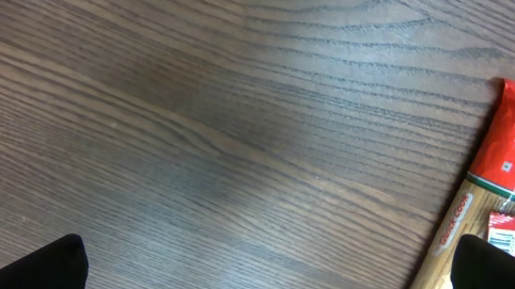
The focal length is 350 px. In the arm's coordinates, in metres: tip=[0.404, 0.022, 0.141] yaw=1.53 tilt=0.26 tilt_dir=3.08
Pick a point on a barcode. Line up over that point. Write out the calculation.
Barcode: at (503, 238)
Where the gripper would land: (261, 139)
Error right in the picture ≈ 0.150 m
Error up in the picture ≈ -0.053 m
Picture right, in the arm's axes = (cos(yaw), sin(yaw)) = (cos(1.53), sin(1.53)) = (0.041, 0.999)
Picture up, in the arm's axes = (-sin(yaw), cos(yaw)) = (-0.999, 0.041)
Move = error right × picture right + error up × picture up = 0.150 × (0.041, 0.999) + (-0.053) × (-0.999, 0.041) = (0.059, 0.148) m
Goal = tip + move = (0.404, 0.022) + (0.059, 0.148) = (0.463, 0.170) m
Length of the move = √(0.059² + 0.148²) = 0.159 m
Lined up before moving (within 0.02 m)? 0.159 ≥ 0.02, so no
